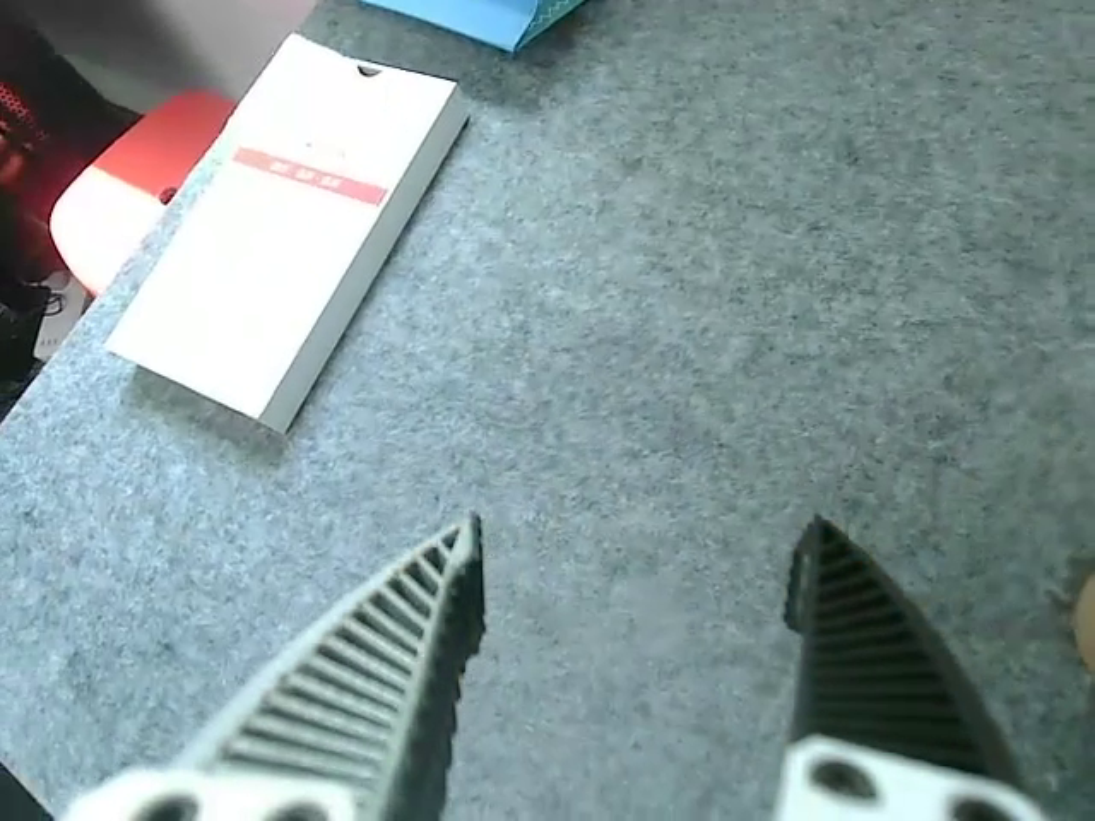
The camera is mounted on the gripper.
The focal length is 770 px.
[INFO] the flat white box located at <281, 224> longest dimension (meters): 0.182
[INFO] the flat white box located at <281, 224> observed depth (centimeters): 36.2
